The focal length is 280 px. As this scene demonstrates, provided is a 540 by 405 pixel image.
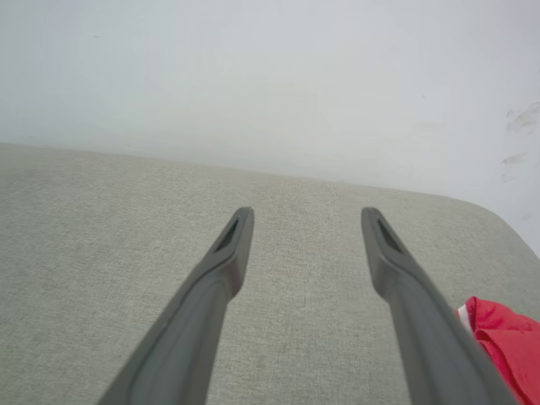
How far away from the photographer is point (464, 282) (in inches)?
11.04

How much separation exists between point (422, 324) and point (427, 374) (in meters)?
0.01

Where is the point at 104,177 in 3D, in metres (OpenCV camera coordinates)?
(-0.233, -0.036, 0.418)

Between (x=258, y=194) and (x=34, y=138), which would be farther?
(x=34, y=138)

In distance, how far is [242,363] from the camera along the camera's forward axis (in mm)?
209

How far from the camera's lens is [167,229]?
325 mm

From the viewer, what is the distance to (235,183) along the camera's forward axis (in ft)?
1.40

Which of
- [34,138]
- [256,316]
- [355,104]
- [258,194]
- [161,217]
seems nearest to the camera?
[256,316]

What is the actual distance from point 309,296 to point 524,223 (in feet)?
2.23

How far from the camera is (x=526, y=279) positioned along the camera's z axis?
0.29 meters

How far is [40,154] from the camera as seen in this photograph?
0.48 meters

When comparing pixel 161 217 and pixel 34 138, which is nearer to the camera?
pixel 161 217

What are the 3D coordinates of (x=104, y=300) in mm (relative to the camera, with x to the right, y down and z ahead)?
(-139, 83, 248)

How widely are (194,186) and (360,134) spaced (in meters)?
0.35

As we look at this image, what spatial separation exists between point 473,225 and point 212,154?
0.52 meters

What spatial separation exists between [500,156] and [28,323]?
2.481ft

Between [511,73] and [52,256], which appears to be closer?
[52,256]

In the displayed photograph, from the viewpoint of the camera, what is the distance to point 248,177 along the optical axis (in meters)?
0.45

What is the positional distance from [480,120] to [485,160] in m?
0.09

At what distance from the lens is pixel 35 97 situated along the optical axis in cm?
64.3

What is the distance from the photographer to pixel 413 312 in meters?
0.07

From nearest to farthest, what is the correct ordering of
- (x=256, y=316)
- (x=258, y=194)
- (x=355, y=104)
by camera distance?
1. (x=256, y=316)
2. (x=258, y=194)
3. (x=355, y=104)

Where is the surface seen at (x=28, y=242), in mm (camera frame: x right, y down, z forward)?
(-242, 40, 300)
